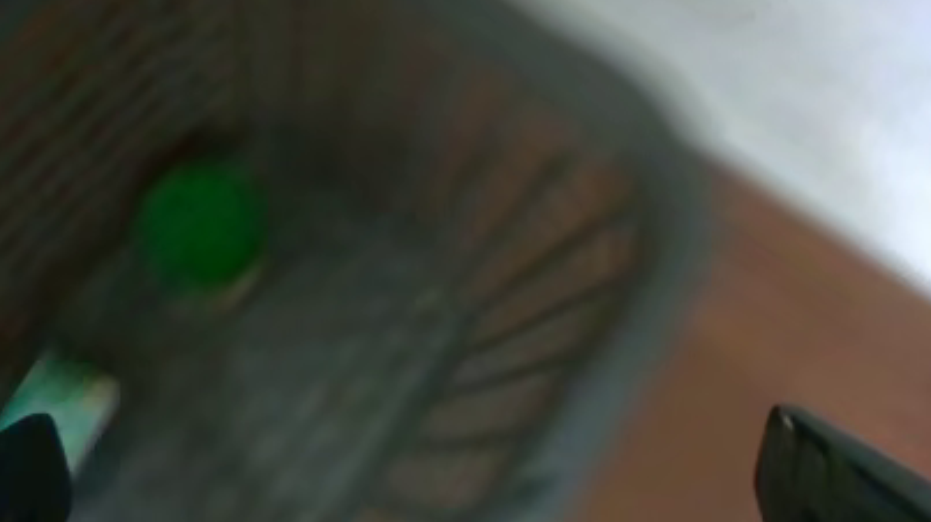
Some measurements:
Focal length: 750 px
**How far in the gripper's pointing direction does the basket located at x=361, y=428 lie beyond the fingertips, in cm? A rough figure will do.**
29

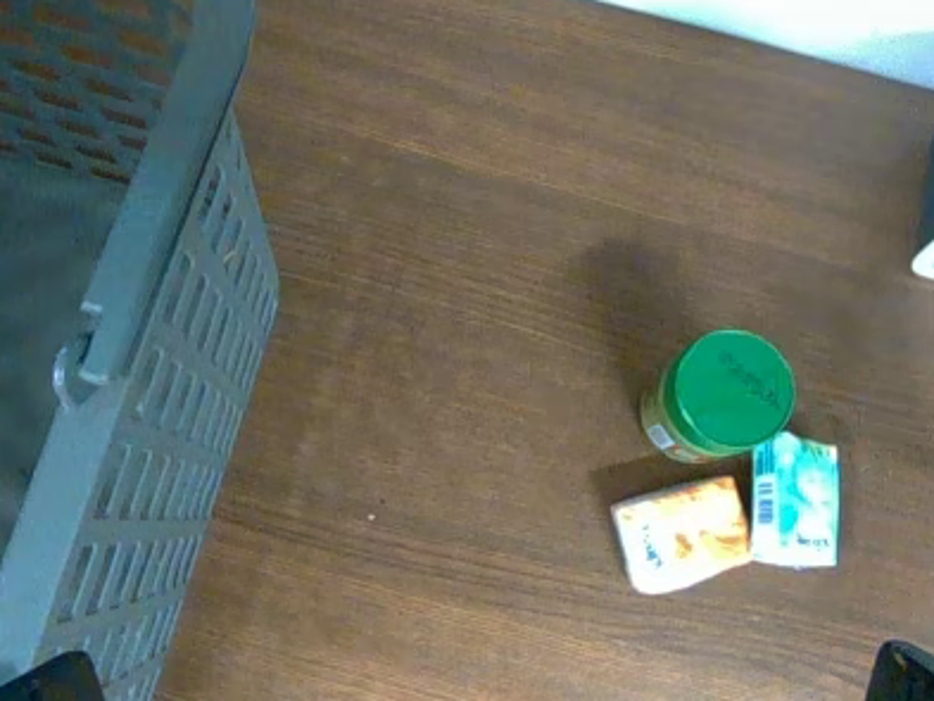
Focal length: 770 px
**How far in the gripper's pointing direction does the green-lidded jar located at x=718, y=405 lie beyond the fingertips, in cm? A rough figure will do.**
31

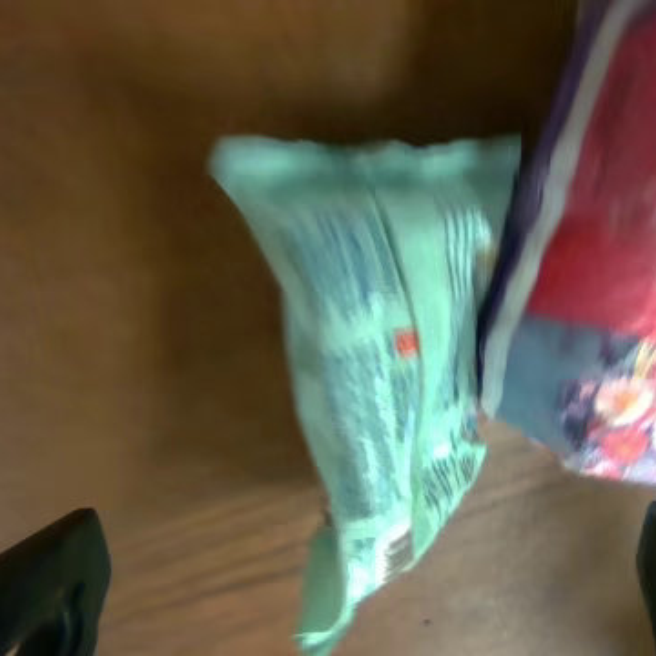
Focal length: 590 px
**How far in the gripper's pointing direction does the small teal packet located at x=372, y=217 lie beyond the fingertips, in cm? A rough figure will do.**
5

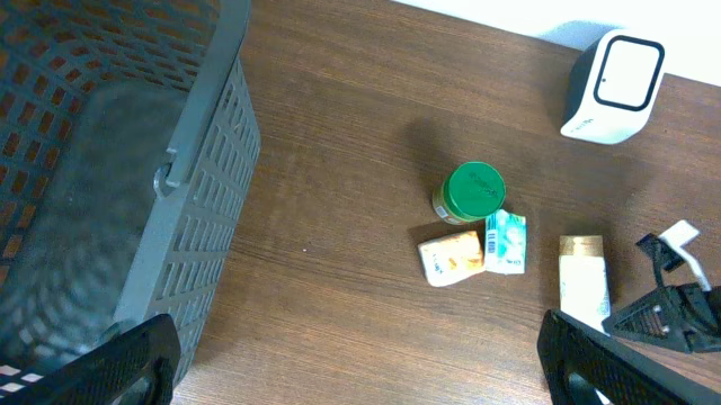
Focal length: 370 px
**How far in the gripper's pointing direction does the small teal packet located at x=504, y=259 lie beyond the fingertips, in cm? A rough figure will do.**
31

